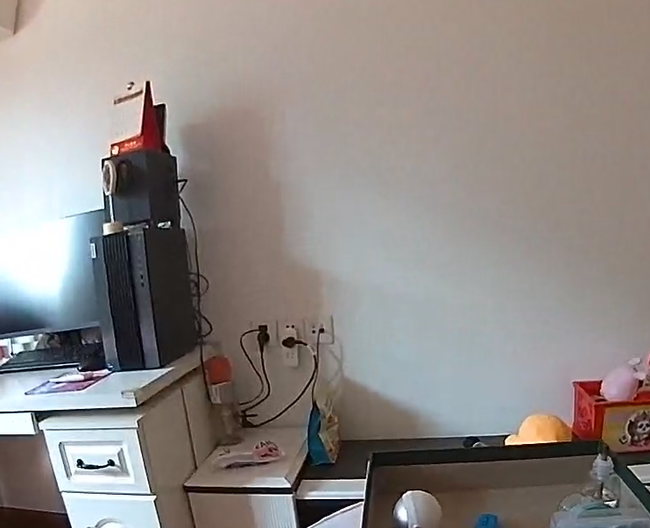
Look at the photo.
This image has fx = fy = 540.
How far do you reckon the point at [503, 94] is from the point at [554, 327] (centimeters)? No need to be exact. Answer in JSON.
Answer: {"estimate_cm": 73}
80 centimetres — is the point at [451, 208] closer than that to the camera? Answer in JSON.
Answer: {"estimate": false}
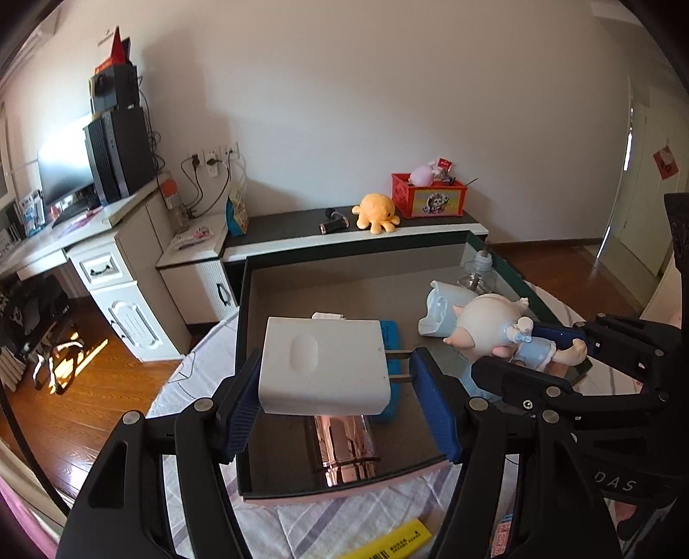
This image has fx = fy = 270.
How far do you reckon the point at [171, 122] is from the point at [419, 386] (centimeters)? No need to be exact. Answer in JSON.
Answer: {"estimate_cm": 137}
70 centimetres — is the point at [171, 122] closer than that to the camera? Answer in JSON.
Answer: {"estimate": false}
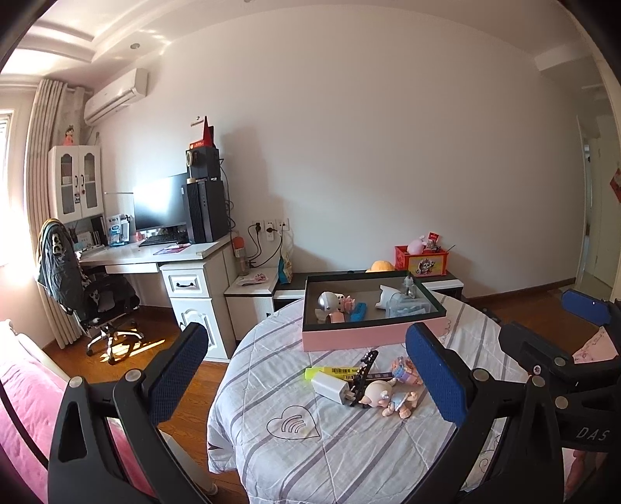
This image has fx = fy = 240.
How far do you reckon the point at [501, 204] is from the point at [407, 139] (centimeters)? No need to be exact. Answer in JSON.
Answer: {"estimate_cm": 99}
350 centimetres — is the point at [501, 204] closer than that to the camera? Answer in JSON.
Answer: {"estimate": true}
